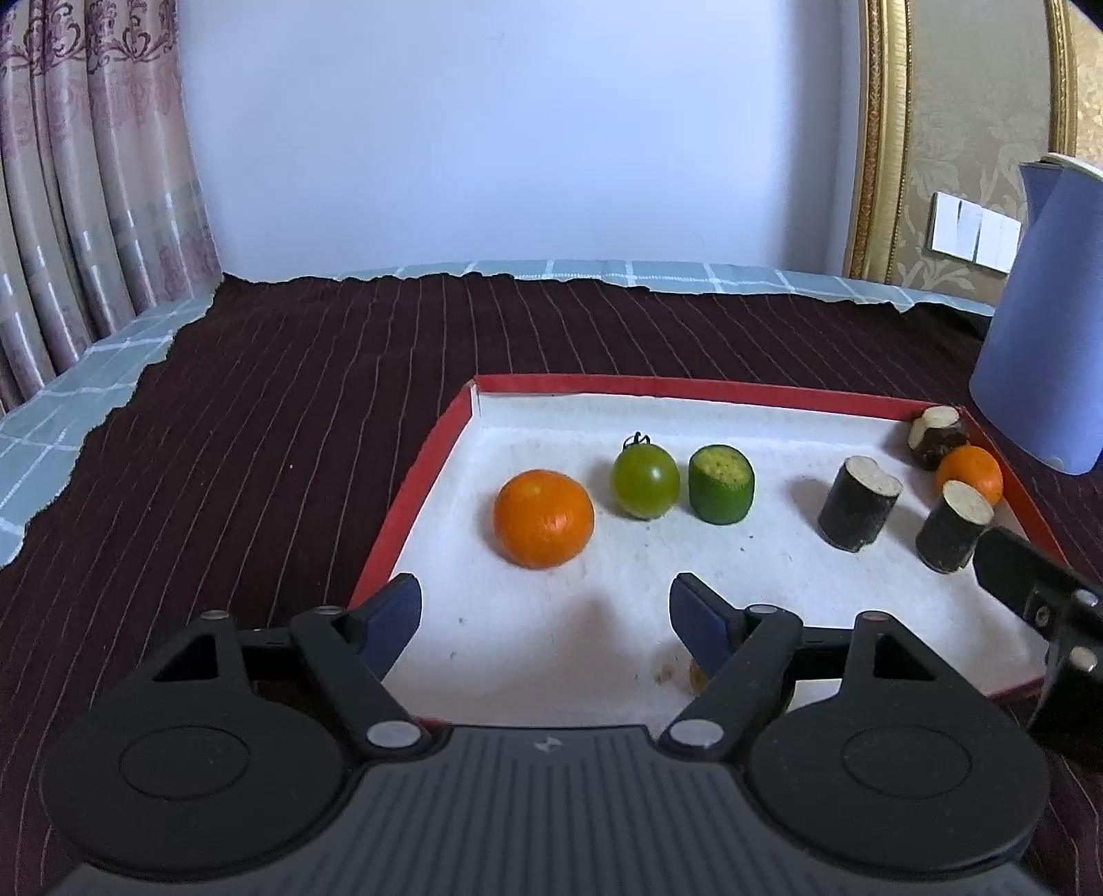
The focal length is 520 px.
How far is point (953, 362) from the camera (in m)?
0.365
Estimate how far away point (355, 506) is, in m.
0.255
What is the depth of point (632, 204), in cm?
73.0
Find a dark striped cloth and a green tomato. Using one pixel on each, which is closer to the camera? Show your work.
Dark striped cloth: at (254, 462), depth ≈ 28.7 cm
Green tomato: at (645, 474), depth ≈ 22.6 cm
Compare the depths: 22.6 < 28.7
Closer to the camera: green tomato
